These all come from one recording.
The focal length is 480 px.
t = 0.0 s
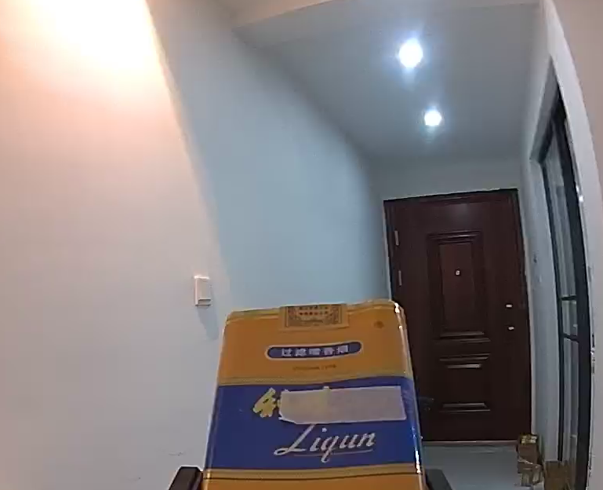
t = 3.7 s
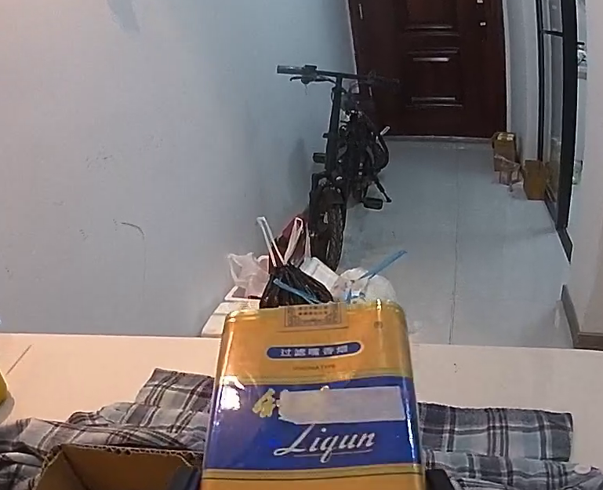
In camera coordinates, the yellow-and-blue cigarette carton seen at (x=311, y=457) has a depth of 0.3 feet.
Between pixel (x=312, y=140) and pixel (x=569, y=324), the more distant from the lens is pixel (x=312, y=140).
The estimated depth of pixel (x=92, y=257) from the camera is 3.6 feet.
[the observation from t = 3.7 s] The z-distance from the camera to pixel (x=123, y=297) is 3.9 feet.
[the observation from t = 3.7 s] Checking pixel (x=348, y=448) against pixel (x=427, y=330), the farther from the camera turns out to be pixel (x=427, y=330).
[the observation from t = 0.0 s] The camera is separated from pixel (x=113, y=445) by 3.4 feet.
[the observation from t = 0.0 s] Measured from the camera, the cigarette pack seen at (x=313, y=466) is 0.3 feet away.
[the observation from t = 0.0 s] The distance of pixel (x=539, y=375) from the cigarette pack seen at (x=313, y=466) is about 12.9 feet.
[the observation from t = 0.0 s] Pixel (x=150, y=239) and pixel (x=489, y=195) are 11.4 feet apart.
